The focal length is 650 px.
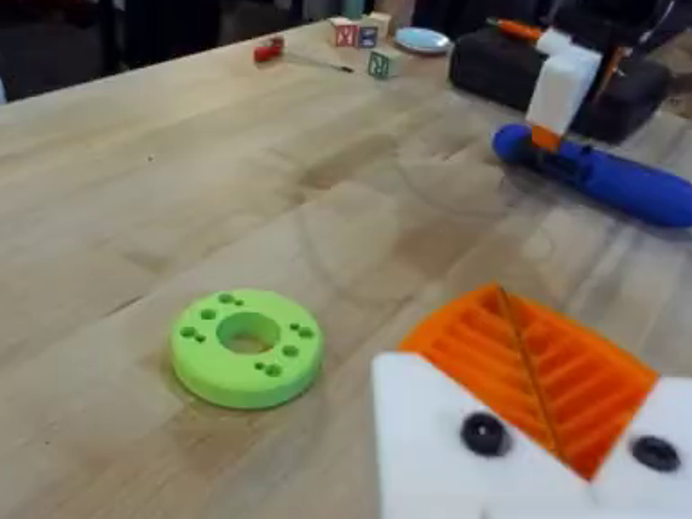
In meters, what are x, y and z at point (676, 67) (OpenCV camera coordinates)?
(0.741, -0.430, 1.485)

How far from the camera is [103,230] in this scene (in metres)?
0.484

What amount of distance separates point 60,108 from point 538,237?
1.536ft

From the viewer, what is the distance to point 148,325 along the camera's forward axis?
0.407 m

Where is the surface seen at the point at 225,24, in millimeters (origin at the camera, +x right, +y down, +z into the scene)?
(-455, -889, 2493)

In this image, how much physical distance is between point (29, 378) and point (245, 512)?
147mm

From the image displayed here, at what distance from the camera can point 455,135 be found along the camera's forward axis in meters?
0.718

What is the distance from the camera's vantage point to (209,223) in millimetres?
512

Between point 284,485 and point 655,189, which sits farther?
point 655,189

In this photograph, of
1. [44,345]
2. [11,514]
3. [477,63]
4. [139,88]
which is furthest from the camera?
[477,63]

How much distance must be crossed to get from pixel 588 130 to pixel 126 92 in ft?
1.698

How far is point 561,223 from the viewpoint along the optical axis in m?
0.590

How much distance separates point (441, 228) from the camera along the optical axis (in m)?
0.552

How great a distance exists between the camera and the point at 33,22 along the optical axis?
3234mm

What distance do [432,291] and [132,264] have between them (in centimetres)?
21.5

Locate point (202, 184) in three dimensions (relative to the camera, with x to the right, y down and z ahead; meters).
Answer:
(-0.123, -0.064, 0.560)

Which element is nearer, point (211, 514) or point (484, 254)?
point (211, 514)

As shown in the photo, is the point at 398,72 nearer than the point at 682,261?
No

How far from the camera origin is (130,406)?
0.353m

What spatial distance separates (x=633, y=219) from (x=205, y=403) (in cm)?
44.5

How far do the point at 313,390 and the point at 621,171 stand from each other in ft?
1.269

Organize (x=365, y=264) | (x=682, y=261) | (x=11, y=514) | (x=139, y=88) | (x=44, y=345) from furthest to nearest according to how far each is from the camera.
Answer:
(x=139, y=88) > (x=682, y=261) > (x=365, y=264) > (x=44, y=345) > (x=11, y=514)

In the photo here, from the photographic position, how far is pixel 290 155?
627mm
